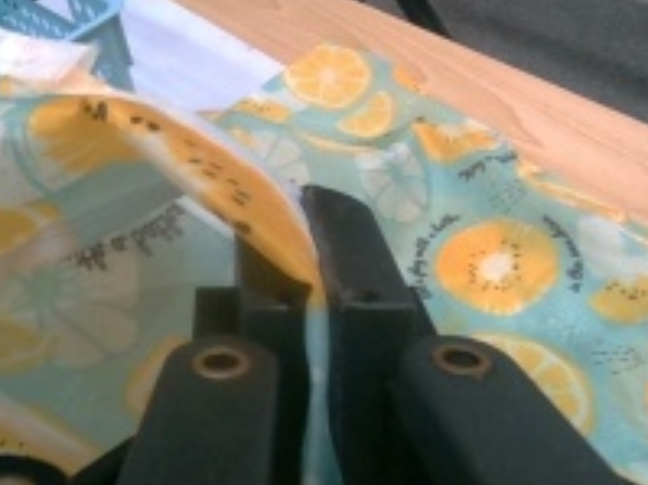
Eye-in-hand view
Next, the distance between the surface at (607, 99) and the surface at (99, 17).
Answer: 116.5cm
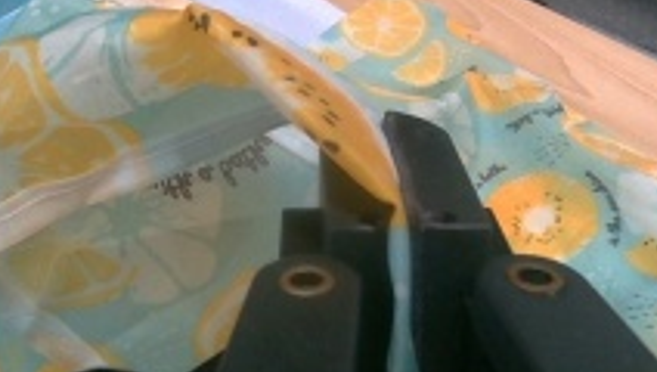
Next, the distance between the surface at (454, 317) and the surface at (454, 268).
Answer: 0.6cm
